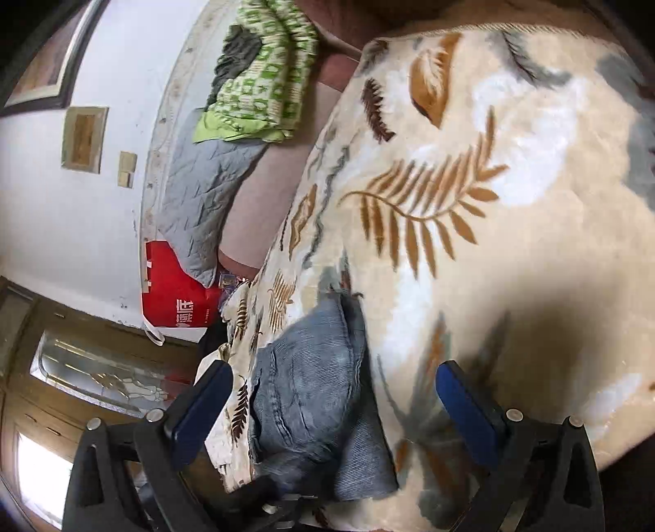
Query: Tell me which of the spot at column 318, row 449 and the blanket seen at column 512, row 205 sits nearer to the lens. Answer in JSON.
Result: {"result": "blanket seen at column 512, row 205"}
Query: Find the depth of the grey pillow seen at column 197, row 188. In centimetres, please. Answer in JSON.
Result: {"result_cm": 63.5}
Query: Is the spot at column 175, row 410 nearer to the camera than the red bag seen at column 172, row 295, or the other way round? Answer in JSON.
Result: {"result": "spot at column 175, row 410"}
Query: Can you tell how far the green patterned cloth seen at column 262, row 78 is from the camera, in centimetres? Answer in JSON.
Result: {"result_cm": 39.1}
